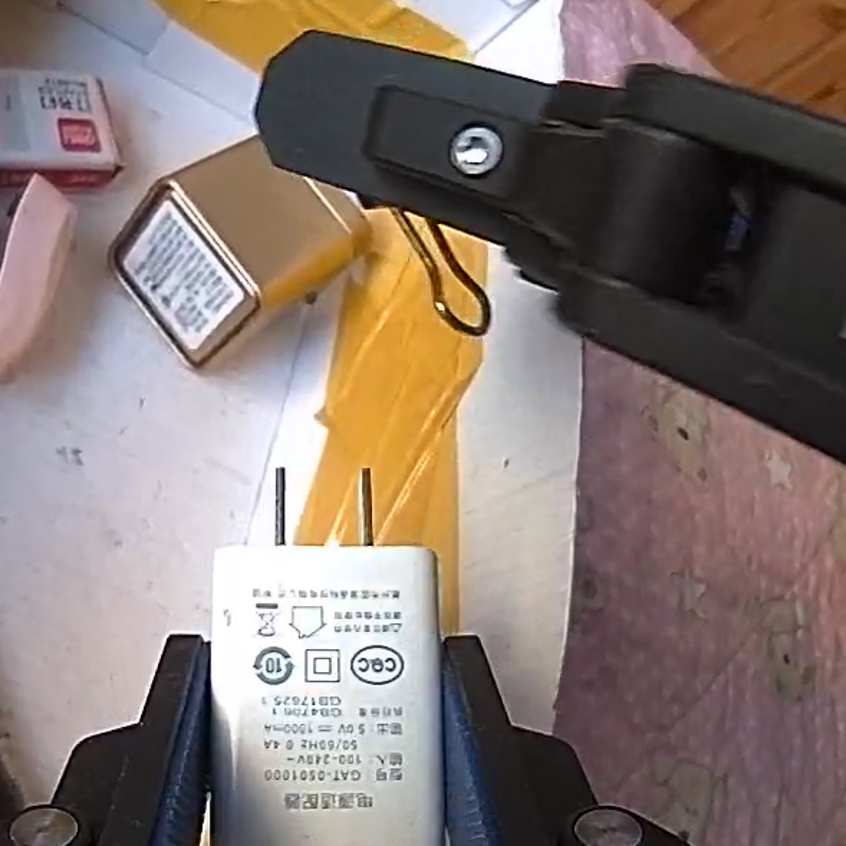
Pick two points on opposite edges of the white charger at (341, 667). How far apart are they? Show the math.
True size ≈ 2.9 cm
Edges: (211, 667), (438, 667)
Size in pixels = 438 − 211 = 227 px
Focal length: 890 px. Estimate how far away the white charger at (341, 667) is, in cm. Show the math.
Depth = focal length × true size / size in pixels = 890 × 2.9 / 227 = 11.4 cm
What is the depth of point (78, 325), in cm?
24.4
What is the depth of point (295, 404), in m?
0.268
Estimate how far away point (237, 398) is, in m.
0.265
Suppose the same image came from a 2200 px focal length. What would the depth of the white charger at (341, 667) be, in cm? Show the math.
Depth = focal length × true size / size in pixels = 2200 × 2.9 / 227 = 28.1 cm
